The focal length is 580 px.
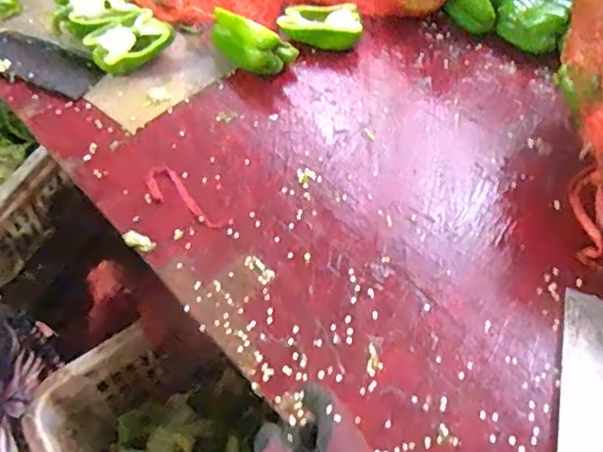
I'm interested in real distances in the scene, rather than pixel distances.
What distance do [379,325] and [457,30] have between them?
0.481 meters

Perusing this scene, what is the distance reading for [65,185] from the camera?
87.7 centimetres

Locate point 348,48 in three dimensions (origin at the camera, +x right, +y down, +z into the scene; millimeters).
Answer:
(64, -235, 752)

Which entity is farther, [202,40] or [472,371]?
[202,40]

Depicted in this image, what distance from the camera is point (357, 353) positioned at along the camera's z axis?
1.667 ft

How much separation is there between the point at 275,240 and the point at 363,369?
0.153 metres

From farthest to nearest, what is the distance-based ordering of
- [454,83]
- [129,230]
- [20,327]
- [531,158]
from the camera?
1. [454,83]
2. [531,158]
3. [129,230]
4. [20,327]

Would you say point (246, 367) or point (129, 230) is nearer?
point (246, 367)

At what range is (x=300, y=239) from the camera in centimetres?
57.7

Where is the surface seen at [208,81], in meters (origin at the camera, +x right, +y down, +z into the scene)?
(-0.115, -0.182, 0.726)

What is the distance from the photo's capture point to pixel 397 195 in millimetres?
608

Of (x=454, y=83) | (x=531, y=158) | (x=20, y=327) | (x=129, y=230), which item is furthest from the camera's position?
(x=454, y=83)

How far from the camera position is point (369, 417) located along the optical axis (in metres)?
0.477

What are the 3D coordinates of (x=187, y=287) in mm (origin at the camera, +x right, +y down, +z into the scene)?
(-103, 56, 543)

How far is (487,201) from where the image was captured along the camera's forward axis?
0.605m

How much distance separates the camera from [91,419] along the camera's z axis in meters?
0.657

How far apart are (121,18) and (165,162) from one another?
23.9cm

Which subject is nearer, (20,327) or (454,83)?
(20,327)

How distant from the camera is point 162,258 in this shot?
56.4 cm

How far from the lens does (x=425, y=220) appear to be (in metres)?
0.589

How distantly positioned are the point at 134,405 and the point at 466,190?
443mm

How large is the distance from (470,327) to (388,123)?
0.882 ft

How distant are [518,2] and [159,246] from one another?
1.864 feet
